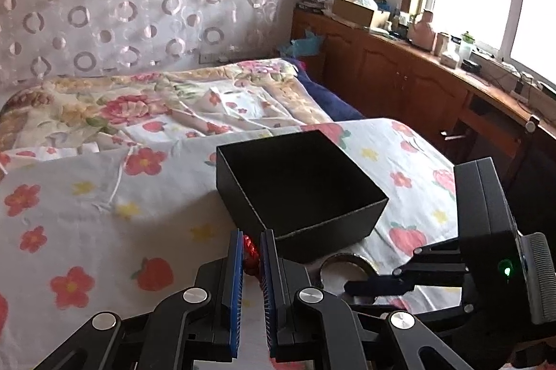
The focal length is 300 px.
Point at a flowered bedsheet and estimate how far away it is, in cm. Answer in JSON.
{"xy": [83, 235], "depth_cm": 25.3}
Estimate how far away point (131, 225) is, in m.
0.272
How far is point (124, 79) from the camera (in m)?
1.217
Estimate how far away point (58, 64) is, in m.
1.580
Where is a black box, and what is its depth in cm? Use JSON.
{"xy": [296, 186], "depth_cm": 33.9}
